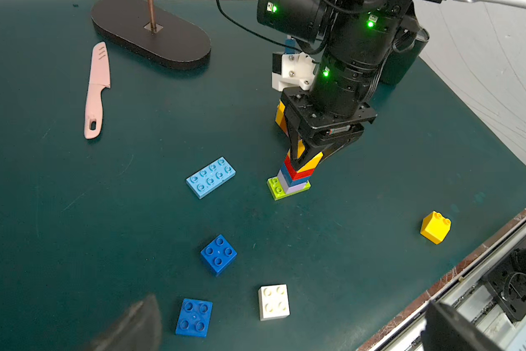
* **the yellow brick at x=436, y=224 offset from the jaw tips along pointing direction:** 29.4 cm
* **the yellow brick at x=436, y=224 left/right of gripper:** Right
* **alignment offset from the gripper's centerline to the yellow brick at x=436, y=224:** 23.2 cm to the right, 19.9 cm down
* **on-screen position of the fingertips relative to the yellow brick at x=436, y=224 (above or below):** Below
